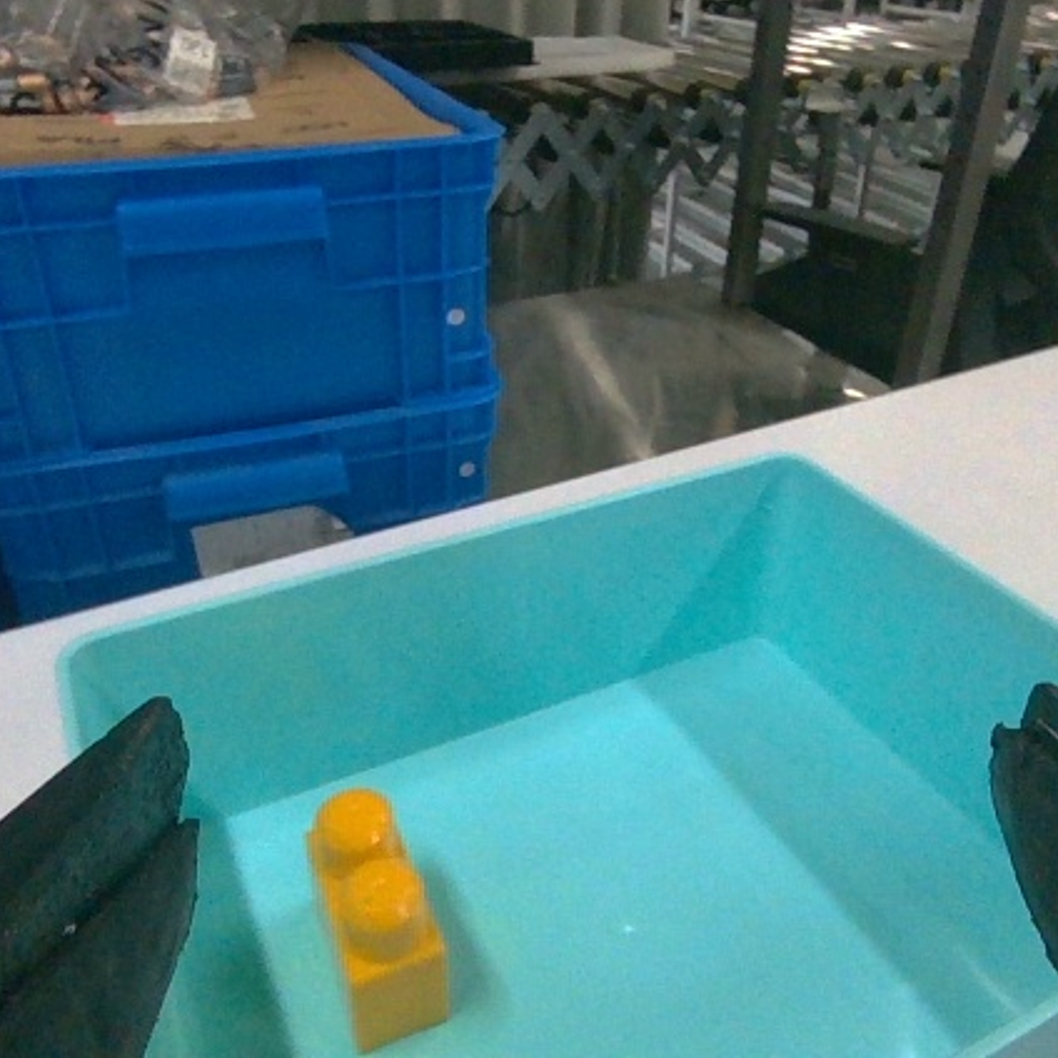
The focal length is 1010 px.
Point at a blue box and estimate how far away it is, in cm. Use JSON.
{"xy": [517, 585], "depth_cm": 41.8}
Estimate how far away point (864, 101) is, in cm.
171.8
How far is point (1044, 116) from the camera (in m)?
1.253
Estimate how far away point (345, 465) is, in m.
0.619
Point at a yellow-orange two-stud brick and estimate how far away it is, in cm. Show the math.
Location: (380, 946)
Opposite edges: (329, 928), (428, 903)
Span in pixels = sqrt((428 - 329)^2 + (928 - 903)^2) = 102 px
Real span ≈ 3.1 cm
Distance = focal length * real span / span in pixels = 1010 * 3.1 / 102 = 30.7 cm
